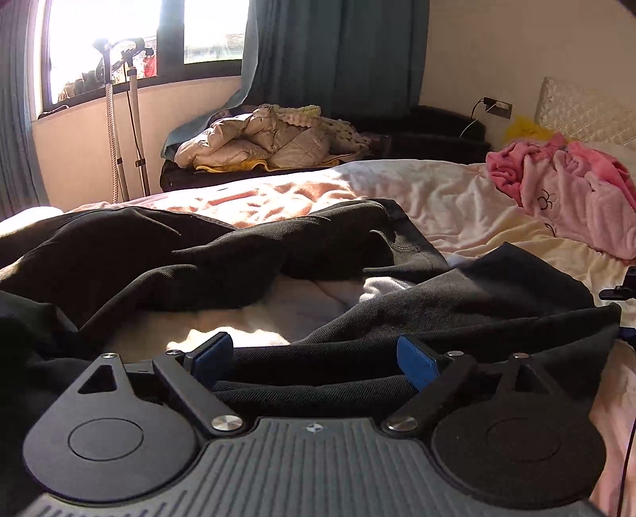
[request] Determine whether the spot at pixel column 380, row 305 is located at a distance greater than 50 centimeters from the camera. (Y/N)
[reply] N
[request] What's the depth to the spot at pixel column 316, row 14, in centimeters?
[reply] 118.9
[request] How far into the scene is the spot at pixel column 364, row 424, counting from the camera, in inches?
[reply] 2.4
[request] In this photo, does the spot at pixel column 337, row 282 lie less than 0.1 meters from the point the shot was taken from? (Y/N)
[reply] N
